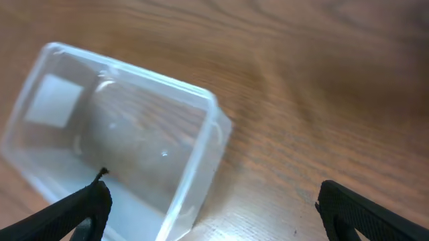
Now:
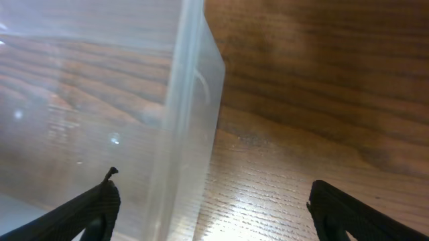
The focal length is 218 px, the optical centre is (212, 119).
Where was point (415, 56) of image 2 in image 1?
[335, 143]
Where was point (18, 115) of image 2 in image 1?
[112, 126]
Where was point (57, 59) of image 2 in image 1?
[142, 99]
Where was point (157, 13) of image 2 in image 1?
[203, 87]
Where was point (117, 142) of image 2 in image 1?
[165, 154]
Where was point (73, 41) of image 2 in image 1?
[153, 91]
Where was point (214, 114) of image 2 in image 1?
[222, 151]
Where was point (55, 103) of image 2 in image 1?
[135, 124]
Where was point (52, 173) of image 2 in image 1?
[124, 164]
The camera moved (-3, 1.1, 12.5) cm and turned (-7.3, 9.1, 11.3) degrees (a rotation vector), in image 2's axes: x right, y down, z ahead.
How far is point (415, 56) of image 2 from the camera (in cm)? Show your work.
Match in image 1: (335, 143)
Lens distortion: small
Without the rotation = (335, 143) rotated by (7.3, -9.1, -11.3) degrees = (292, 95)
Parallax in x = 292 - 415 = -123 px
Pixels from centre = 292 - 212 = 80 px
Depth = (focal length * move right - pixels from centre * move ahead) / parallax = (218 * (-3) - 80 * 12.5) / (-123) = (-654 - 1000) / (-123) = -1654 / (-123) = 13.4 cm
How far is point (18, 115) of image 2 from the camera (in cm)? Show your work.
Match in image 1: (112, 126)
Lens distortion: small
Without the rotation = (112, 126) rotated by (7.3, -9.1, -11.3) degrees = (68, 123)
Parallax in x = 68 - 18 = 50 px
Pixels from centre = 68 - 212 = -144 px
Depth = (focal length * move right - pixels from centre * move ahead) / parallax = (218 * (-3) - (-144) * 12.5) / 50 = (-654 - (-1800)) / 50 = 1146 / 50 = 22.9 cm
